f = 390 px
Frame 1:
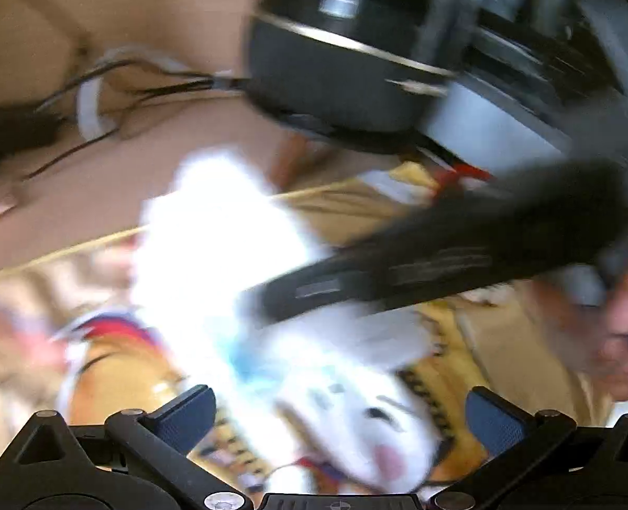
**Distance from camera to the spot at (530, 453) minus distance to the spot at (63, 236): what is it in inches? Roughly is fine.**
That's about -6 inches.

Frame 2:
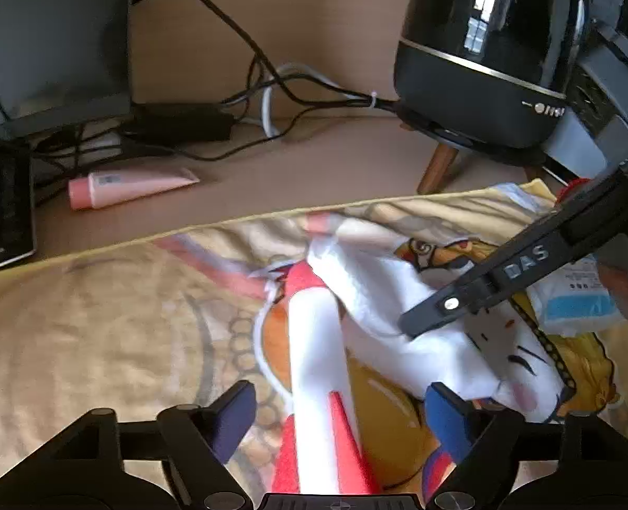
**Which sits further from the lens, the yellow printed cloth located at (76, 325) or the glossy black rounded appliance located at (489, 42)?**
The glossy black rounded appliance, by depth.

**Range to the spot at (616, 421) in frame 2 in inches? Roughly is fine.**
7 inches from the camera.

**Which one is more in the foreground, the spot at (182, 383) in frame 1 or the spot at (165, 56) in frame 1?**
The spot at (182, 383) in frame 1, I think.

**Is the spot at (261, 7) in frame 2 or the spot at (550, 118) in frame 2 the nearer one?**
The spot at (550, 118) in frame 2 is closer to the camera.

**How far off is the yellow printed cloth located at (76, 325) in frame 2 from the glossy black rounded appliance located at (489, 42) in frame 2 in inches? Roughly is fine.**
Straight line: 16 inches.

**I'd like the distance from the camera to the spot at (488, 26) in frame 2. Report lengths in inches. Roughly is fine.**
Roughly 12 inches from the viewpoint.

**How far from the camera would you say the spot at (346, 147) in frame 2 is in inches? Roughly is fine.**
That's 18 inches.

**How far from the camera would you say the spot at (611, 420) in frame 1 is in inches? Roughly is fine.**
Roughly 10 inches from the viewpoint.

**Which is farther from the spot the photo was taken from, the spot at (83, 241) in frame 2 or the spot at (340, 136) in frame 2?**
The spot at (340, 136) in frame 2, by depth.

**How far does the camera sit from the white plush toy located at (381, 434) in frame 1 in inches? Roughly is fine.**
Maybe 7 inches.

